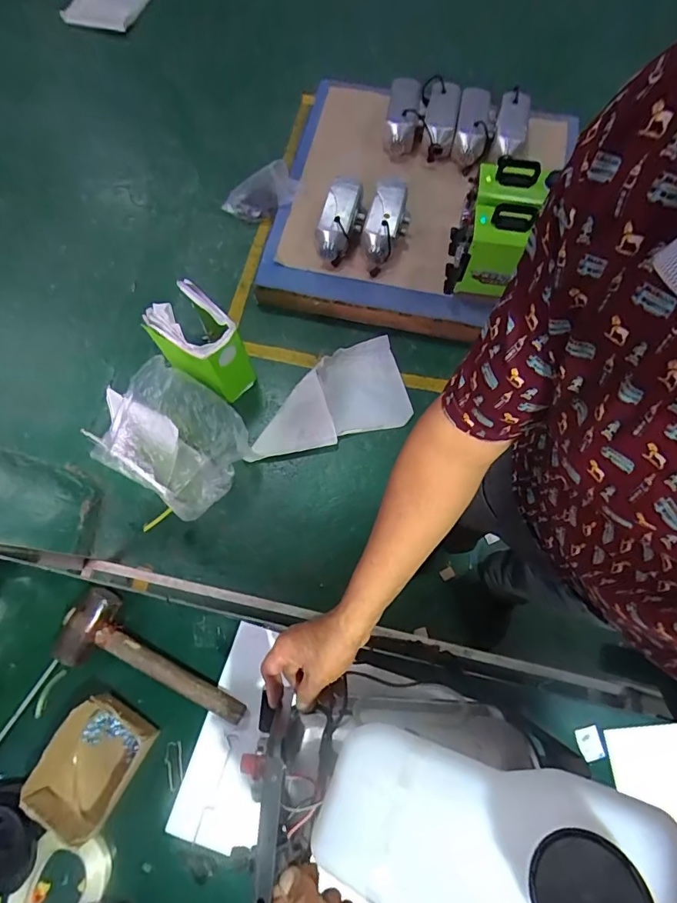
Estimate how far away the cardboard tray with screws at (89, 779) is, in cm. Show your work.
Edges: (125, 703), (47, 831)
True span ≈ 19.3 cm
Span in the image = √((125 - 47)² + (831 - 703)²) = 150 px
Focal length ≈ 450 px
Depth = focal length × true span / span in the image = 450 × 19.3 / 150 = 57.9 cm
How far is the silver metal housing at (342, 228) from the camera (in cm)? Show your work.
Edges: (353, 180), (326, 263)
True span ≈ 31.1 cm
Span in the image = √((353 - 326)² + (263 - 180)²) = 87 px
Depth = focal length × true span / span in the image = 450 × 31.1 / 87 = 160.9 cm
